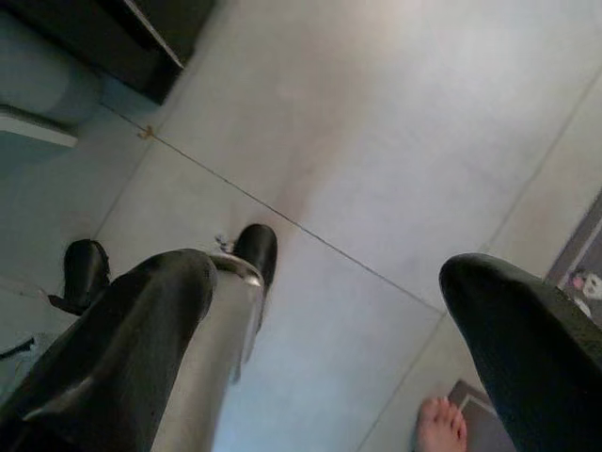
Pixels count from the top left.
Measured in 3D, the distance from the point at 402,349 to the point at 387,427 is 14 cm.
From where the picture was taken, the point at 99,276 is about 64 cm away.
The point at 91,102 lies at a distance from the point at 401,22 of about 52 cm.
